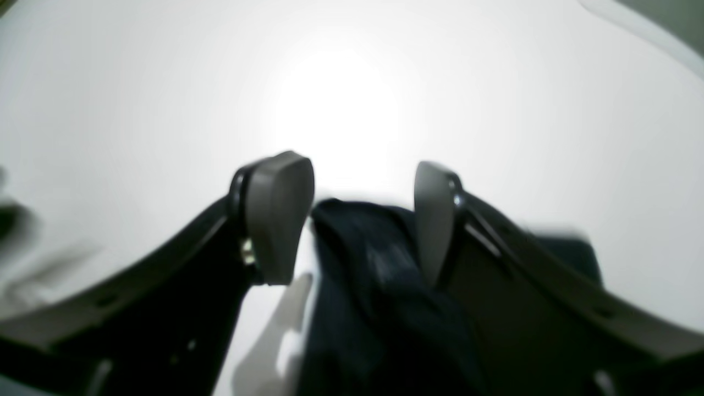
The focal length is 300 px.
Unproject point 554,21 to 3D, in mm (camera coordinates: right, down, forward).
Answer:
(231, -203, 342)

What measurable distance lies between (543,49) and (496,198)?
7.45 inches

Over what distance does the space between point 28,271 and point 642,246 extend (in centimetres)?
53.0

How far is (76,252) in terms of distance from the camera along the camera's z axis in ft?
0.807

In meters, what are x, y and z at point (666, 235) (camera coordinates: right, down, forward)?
(0.294, 0.035, 0.277)

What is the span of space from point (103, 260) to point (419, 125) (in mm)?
302

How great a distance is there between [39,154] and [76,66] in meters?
0.095

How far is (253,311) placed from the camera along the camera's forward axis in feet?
0.784

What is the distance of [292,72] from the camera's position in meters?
0.306

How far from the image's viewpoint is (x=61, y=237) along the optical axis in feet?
0.816

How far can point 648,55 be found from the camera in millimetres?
336

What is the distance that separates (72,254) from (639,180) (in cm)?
51.9

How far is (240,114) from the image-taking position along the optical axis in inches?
11.44

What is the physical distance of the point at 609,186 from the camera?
11.39 inches

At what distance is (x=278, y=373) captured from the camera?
228 millimetres

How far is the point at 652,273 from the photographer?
26.6 centimetres

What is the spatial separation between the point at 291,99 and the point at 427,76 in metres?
0.142

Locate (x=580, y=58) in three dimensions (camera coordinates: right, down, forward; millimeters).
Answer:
(252, -155, 330)
